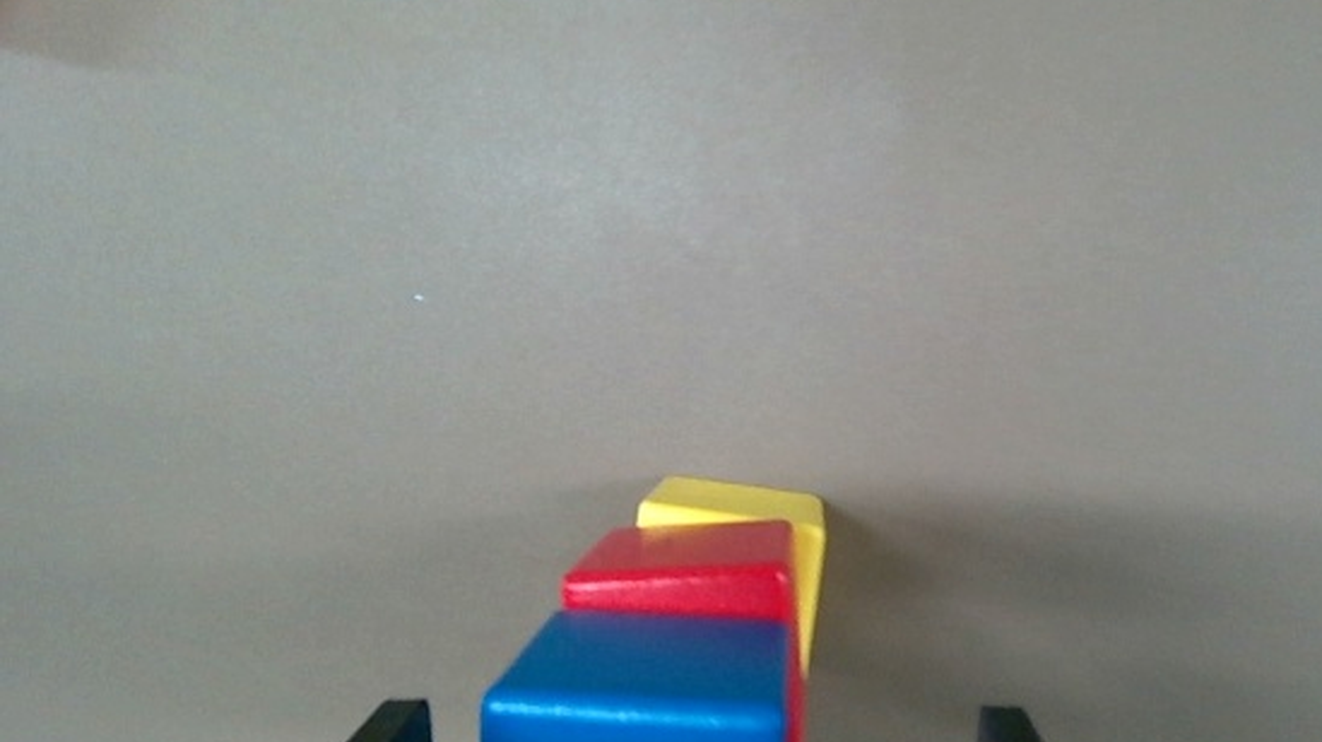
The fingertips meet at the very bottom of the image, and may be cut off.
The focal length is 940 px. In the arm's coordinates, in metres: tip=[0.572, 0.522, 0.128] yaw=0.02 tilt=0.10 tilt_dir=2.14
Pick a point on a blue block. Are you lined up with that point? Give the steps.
Blue block: pixel (634, 731)
Going straight down, the gripper lands at: (715, 730)
Gap right in the image ≈ -0.011 m
Gap up in the image ≈ 0.006 m
Image right, in the arm's axes = (cos(yaw), sin(yaw)) = (cos(0.02), sin(0.02)) = (1.000, 0.020)
Image up, in the arm's axes = (-sin(yaw), cos(yaw)) = (-0.020, 1.000)
Move = gap right · image right + gap up · image up = -0.011 · (1.000, 0.020) + 0.006 · (-0.020, 1.000) = (-0.011, 0.006) m
Target = tip + move = (0.572, 0.522) + (-0.011, 0.006) = (0.561, 0.528) m
Distance to move = √((-0.011)² + 0.006²) = 0.013 m
Lined up (within 0.02 m)? 0.013 < 0.02, so yes
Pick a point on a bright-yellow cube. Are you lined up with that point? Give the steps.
Bright-yellow cube: pixel (682, 497)
Going straight down, the gripper lands at: (715, 730)
Gap right in the image ≈ -0.020 m
Gap up in the image ≈ 0.026 m
Image right, in the arm's axes = (cos(yaw), sin(yaw)) = (cos(0.02), sin(0.02)) = (1.000, 0.020)
Image up, in the arm's axes = (-sin(yaw), cos(yaw)) = (-0.020, 1.000)
Move = gap right · image right + gap up · image up = -0.020 · (1.000, 0.020) + 0.026 · (-0.020, 1.000) = (-0.021, 0.026) m
Target = tip + move = (0.572, 0.522) + (-0.021, 0.026) = (0.551, 0.548) m
Distance to move = √((-0.021)² + 0.026²) = 0.033 m
Lined up (within 0.02 m)? 0.033 ≥ 0.02, so no
